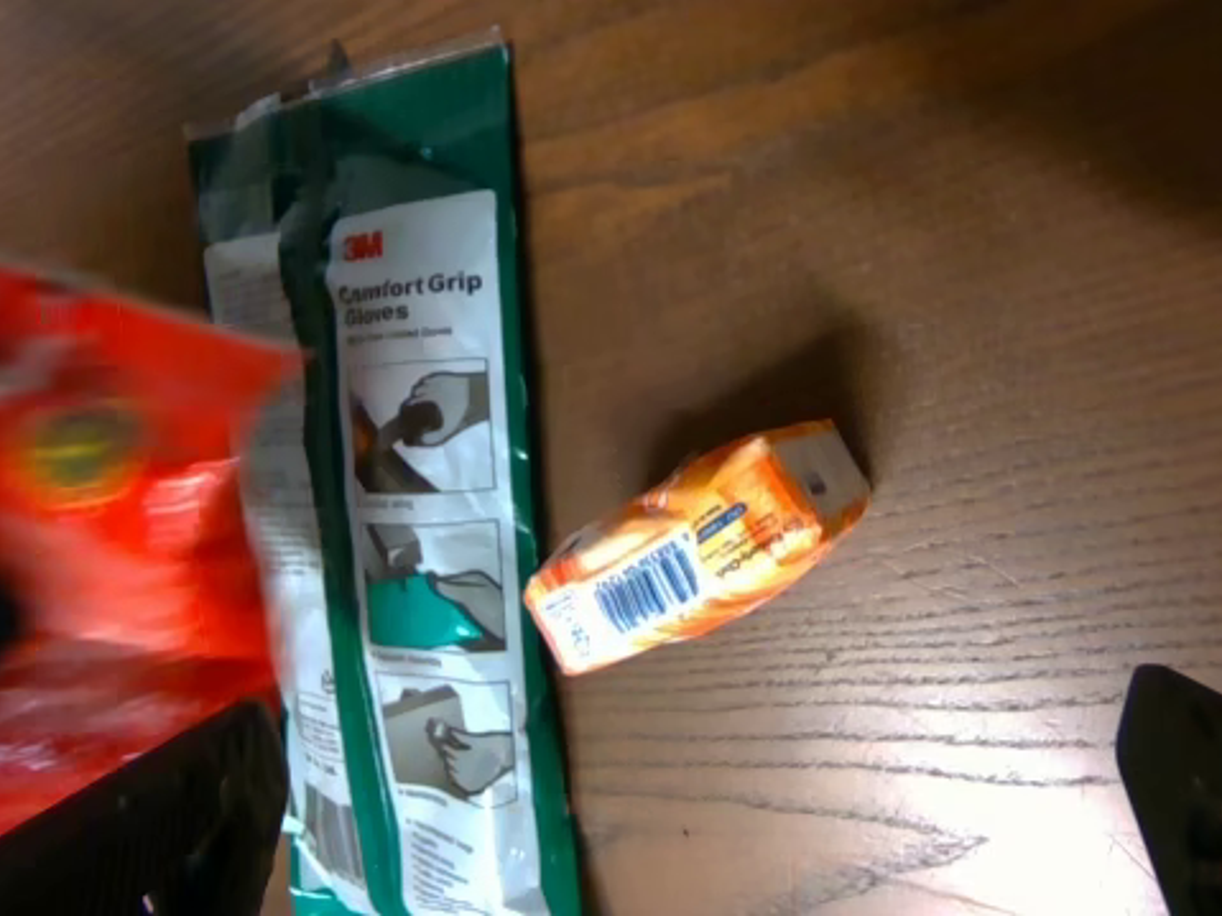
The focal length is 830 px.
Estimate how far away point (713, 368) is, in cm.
22.3
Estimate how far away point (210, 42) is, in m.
0.282
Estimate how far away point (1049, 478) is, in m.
0.192
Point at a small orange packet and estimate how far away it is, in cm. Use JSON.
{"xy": [707, 544], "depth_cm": 17.2}
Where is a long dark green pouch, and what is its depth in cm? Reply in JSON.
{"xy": [358, 172], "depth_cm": 25.3}
